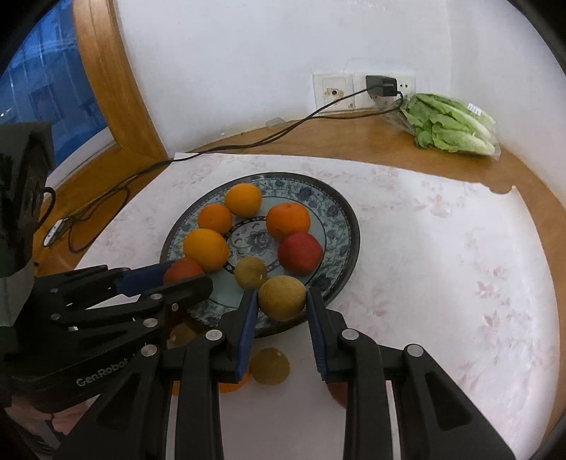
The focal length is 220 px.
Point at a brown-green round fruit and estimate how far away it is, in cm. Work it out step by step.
Position in the image: (282, 297)
Endpoints: (258, 298), (305, 298)
Apparent size = 305 - 258 = 47 px
Real size ≈ 2.5 cm
Depth = focal length · real size / apparent size = 220 · 2.5 / 47 = 11.7 cm
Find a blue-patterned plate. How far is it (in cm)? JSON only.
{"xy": [335, 227], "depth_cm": 18.0}
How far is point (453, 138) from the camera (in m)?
0.24
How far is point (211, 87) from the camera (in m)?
0.33
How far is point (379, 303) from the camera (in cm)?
13.9
